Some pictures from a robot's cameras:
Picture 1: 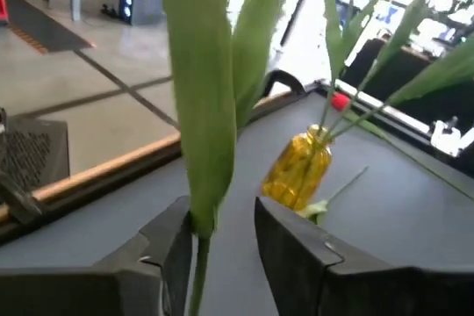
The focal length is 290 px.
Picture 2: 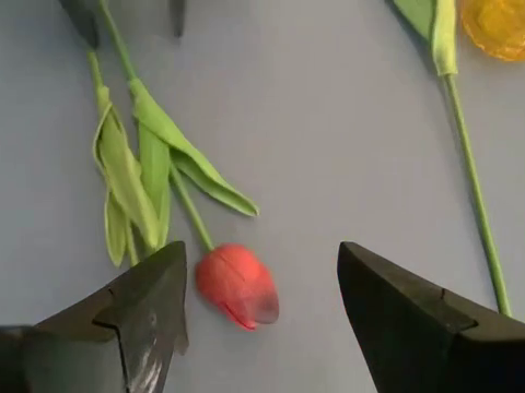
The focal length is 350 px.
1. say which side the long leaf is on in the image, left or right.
Left
